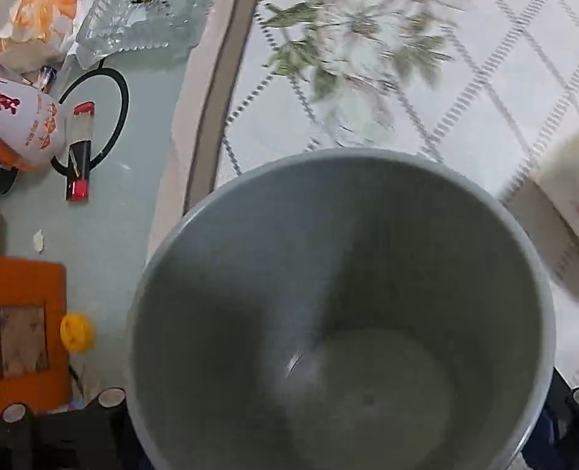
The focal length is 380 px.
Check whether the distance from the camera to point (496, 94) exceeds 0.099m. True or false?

True.

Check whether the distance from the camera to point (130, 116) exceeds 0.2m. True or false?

True.

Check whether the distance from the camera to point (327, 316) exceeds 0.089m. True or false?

True.

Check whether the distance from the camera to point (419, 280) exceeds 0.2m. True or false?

False.

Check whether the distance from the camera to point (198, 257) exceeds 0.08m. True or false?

True.

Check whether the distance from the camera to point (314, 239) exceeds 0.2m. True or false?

False.

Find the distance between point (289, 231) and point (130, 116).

Around 0.244m.

